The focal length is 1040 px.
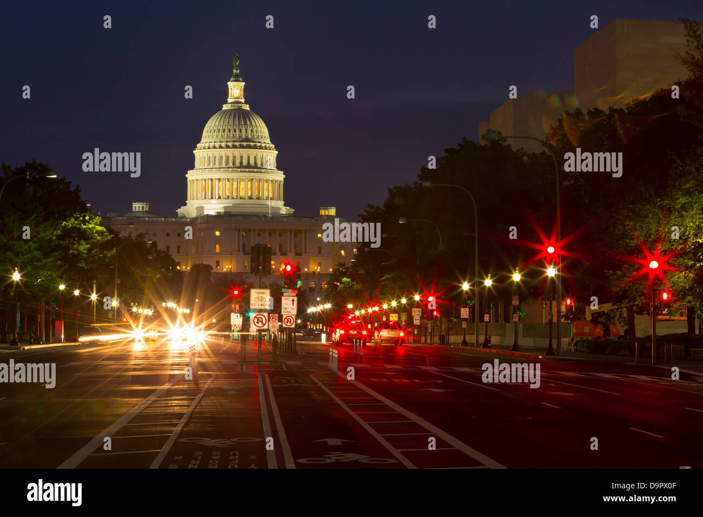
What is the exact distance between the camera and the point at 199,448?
1580cm

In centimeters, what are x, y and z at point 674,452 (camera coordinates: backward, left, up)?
(-1541, -481, -288)

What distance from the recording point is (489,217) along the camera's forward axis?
253 feet

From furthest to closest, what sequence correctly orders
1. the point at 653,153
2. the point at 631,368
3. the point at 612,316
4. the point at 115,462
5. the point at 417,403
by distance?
the point at 612,316, the point at 653,153, the point at 631,368, the point at 417,403, the point at 115,462

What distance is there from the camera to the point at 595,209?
5991cm

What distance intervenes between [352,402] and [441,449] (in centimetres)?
897

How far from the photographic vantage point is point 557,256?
54344 millimetres

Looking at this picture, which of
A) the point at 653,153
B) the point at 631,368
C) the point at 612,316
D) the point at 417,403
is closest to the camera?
the point at 417,403

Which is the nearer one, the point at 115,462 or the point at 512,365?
the point at 115,462

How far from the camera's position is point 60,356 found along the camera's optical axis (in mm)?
54844

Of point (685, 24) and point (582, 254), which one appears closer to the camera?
point (685, 24)

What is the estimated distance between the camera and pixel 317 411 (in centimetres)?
2205

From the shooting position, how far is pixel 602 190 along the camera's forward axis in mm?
59438

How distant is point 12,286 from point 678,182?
46587 millimetres

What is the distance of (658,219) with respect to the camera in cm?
5050

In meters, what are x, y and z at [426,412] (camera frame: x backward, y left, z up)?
(-21.64, -1.58, -3.23)

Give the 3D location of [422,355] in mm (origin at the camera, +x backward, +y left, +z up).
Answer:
(-56500, -3881, -5298)

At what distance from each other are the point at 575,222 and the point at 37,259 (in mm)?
37122

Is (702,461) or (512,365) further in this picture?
(512,365)

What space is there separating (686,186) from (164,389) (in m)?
27.4

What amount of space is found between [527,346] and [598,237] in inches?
607

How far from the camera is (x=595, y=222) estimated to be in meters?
60.2

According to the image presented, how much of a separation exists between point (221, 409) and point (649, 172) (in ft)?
121
